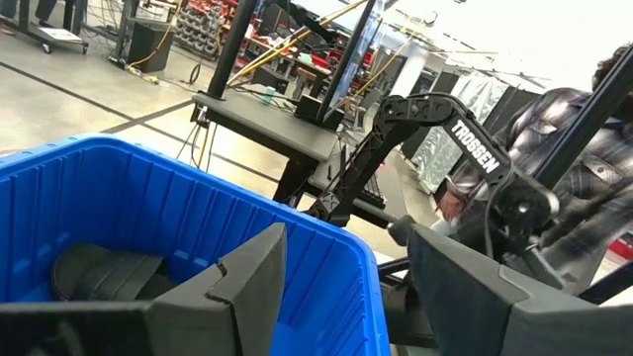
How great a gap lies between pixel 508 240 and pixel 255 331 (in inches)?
17.59

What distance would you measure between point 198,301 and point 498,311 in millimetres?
56

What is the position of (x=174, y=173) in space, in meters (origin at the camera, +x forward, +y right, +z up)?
(0.463, -0.210, 0.011)

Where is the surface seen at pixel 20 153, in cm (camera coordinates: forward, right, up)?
(33.5, -31.7, 2.9)

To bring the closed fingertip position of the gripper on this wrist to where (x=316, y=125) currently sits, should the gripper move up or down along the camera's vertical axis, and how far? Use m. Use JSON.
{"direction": "up", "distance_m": 0.230}

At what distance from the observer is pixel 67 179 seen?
392 mm

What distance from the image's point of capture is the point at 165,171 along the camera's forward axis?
46.1cm

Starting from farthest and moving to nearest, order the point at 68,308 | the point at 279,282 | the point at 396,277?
the point at 396,277
the point at 279,282
the point at 68,308

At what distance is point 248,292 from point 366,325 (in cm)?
31.1

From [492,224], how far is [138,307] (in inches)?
18.88

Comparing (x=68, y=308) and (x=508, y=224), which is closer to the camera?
(x=68, y=308)

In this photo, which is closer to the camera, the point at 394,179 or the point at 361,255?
the point at 361,255

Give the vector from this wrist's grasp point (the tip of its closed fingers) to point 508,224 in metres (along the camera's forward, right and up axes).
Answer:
(0.318, 0.245, -0.040)

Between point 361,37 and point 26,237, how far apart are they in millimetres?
921

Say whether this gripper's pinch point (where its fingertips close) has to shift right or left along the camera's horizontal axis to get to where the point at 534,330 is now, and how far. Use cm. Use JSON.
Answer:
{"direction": "right", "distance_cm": 2.5}

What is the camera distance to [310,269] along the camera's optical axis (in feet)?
1.606

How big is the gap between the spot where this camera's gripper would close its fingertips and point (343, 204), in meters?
0.546

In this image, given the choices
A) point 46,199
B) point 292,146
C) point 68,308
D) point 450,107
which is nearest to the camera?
point 68,308

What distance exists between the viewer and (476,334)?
0.224 feet

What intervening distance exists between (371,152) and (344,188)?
9.1cm

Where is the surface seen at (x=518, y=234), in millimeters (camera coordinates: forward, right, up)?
(419, 263, -71)

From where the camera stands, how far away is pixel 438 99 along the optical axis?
0.513 m

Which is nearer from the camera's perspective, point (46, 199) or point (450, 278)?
point (450, 278)

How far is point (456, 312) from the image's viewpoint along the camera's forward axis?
0.075 metres

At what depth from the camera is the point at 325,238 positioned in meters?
0.470

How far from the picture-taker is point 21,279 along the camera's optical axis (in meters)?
0.373

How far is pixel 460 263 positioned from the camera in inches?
2.94
